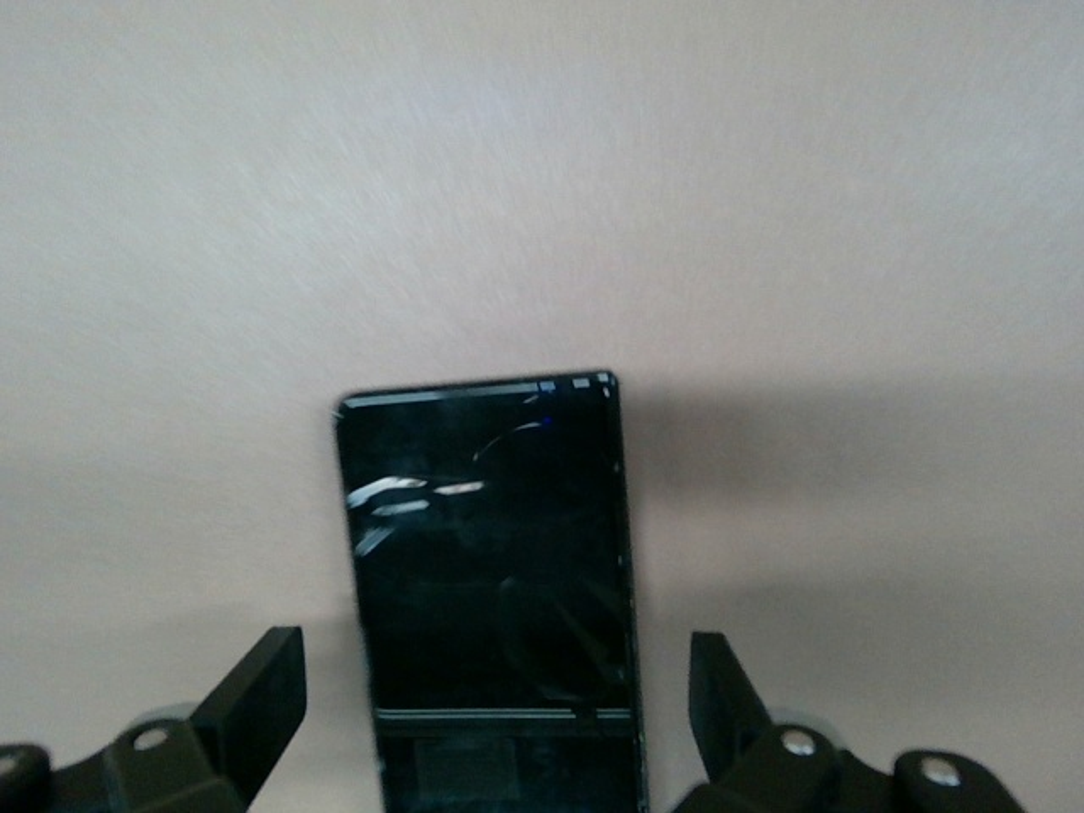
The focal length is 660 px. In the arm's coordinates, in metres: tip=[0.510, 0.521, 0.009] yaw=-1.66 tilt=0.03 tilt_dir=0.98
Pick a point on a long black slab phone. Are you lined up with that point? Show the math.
Long black slab phone: pixel (493, 593)
Going straight down, the gripper lands at: (505, 633)
Offset right in the image ≈ -0.003 m
Offset up in the image ≈ 0.011 m
Image right, in the arm's axes = (cos(yaw), sin(yaw)) = (cos(-1.66), sin(-1.66)) = (-0.089, -0.996)
Image up, in the arm's axes = (-sin(yaw), cos(yaw)) = (0.996, -0.089)
Move = offset right × image right + offset up × image up = -0.003 × (-0.089, -0.996) + 0.011 × (0.996, -0.089) = (0.011, 0.002) m
Target = tip + move = (0.510, 0.521) + (0.011, 0.002) = (0.521, 0.523) m
Distance to move = √(0.011² + 0.002²) = 0.011 m
Lined up (within 0.02 m)? 0.011 < 0.02, so yes
